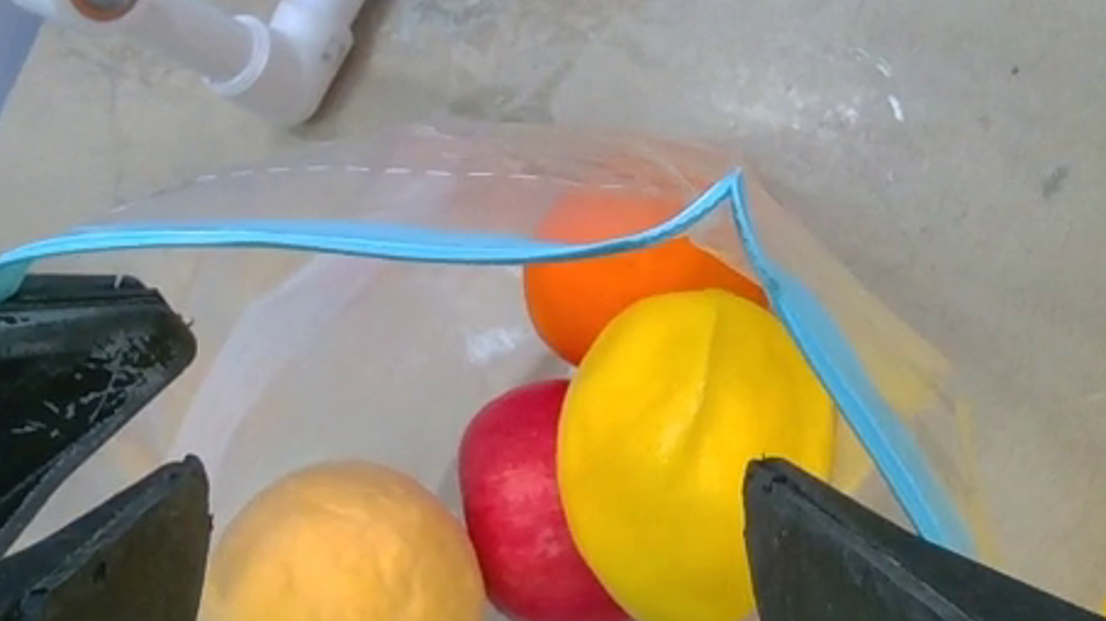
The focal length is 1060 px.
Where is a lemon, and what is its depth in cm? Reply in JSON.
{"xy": [695, 400], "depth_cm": 23.6}
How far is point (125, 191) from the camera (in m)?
0.50
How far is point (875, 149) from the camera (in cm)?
34.0
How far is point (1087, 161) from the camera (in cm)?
31.1
